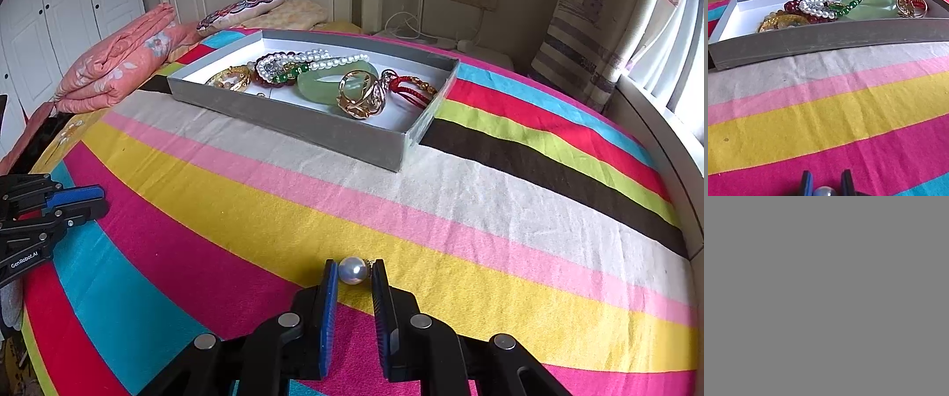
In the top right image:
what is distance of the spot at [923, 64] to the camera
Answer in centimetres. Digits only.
20.7
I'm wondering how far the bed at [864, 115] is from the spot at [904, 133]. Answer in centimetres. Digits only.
3.1
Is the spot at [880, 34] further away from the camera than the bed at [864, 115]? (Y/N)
Y
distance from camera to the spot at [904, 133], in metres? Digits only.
0.150
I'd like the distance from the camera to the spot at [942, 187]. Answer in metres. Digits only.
0.119
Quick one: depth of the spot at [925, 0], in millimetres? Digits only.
301
